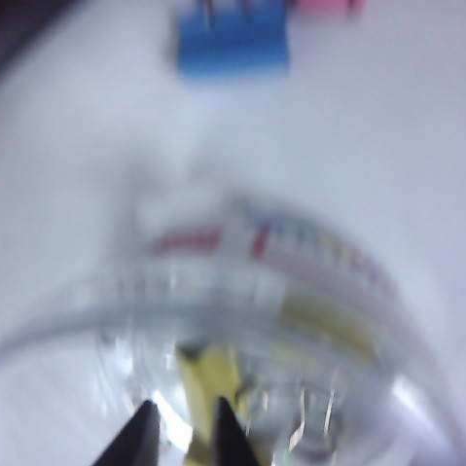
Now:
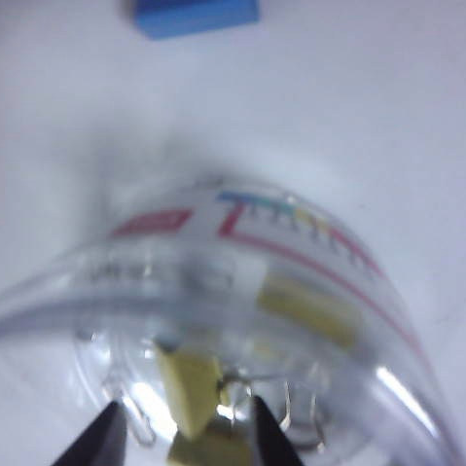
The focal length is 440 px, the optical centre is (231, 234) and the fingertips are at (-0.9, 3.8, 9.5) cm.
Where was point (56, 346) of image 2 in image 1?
[83, 355]
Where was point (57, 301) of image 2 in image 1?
[89, 310]
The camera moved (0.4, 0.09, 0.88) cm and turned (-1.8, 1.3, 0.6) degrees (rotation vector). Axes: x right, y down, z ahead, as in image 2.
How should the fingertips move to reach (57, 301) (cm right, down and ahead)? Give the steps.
Match in image 1: (89, 310)
Lens distortion: small
Without the rotation = (89, 310) rotated by (1.8, -1.3, -0.6) degrees = (79, 298)
Disparity in x = 79 - 57 = 22 px
Pixels from centre = 79 - 231 = -152 px
Depth = (focal length · move right - pixels from centre · move ahead) / disparity = (440 · 0.4 - (-152) · 0.88) / 22 = (176 - (-133.76)) / 22 = 309.76 / 22 = 14.1 cm
Right of the camera = (x - centre x) · depth / focal length = (57 - 231) · 14.1 / 440 = -5.6 cm
Down from the camera = (y - centre y) · depth / focal length = (301 - 234) · 14.1 / 440 = 2.1 cm
Offset = (right, down, depth) - fingertips = (-5.6, 2.1, 14.1) - (-0.9, 3.8, 9.5) = (-4.7, -1.7, 4.6) cm
Would closing now pinch that exact spot? no
